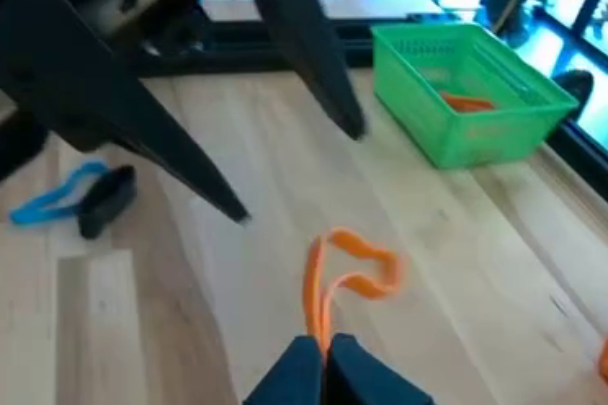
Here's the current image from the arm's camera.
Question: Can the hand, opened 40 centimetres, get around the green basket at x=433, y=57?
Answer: Yes.

